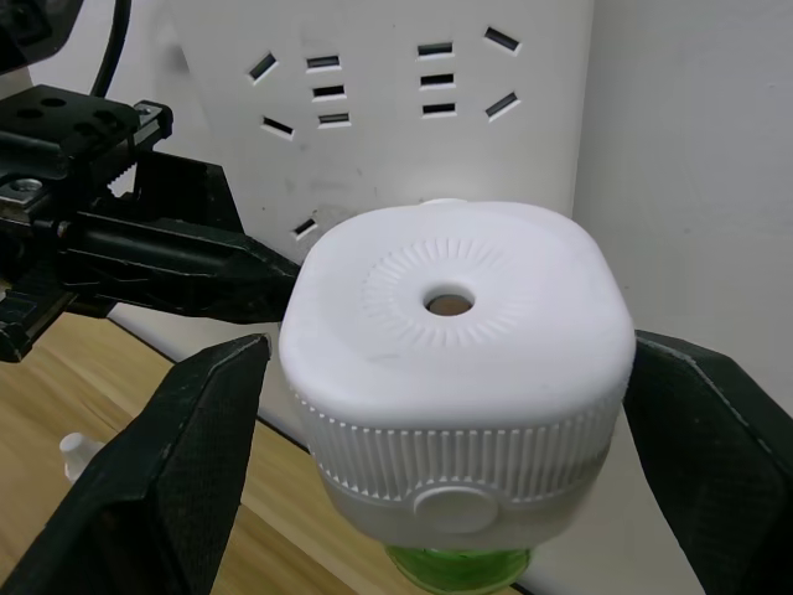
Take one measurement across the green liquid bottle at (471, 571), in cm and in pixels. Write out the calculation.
Physical size: about 2.7 cm
Edges: (400, 570), (521, 572)
Size in the image = sqrt((521 - 400)^2 + (572 - 570)^2) = 121 px
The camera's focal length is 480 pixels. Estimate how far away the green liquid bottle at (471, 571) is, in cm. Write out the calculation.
Distance from the camera = focal length * physical size / size in the image = 480 * 2.7 / 121 = 10.7 cm
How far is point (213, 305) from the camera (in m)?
0.131
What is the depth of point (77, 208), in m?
0.126
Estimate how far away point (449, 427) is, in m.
0.065
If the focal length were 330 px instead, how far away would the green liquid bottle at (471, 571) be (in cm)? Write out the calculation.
Distance from the camera = focal length * physical size / size in the image = 330 * 2.7 / 121 = 7.4 cm
